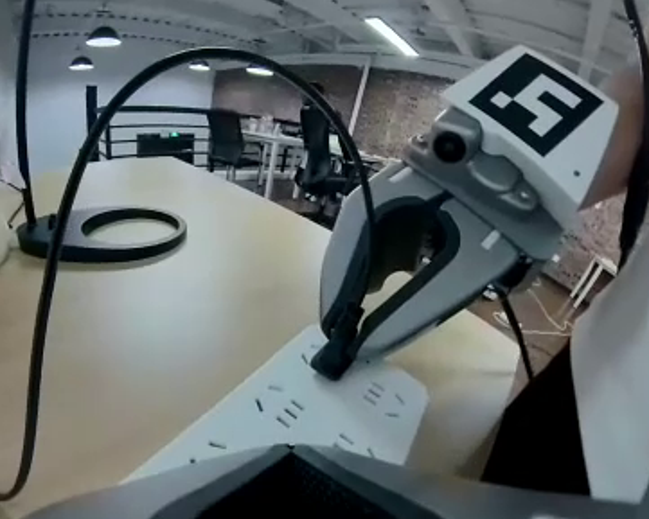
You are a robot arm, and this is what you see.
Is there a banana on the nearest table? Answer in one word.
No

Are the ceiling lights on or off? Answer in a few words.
They are on.

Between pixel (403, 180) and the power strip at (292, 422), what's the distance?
Roughly 0.148 meters.

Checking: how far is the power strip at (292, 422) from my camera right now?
Roughly 0.111 meters.

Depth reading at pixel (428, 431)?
Roughly 0.157 meters.

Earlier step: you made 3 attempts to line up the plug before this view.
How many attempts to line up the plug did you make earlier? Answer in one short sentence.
You made 3 attempts to line up the plug.

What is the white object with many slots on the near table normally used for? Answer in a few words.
Powering several electrical devices

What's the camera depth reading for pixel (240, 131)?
Roughly 2.398 meters.

